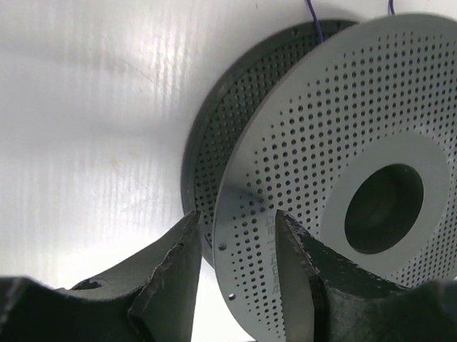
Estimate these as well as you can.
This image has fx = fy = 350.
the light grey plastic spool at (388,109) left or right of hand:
right
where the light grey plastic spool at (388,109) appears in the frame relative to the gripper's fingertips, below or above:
above
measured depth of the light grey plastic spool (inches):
6.7
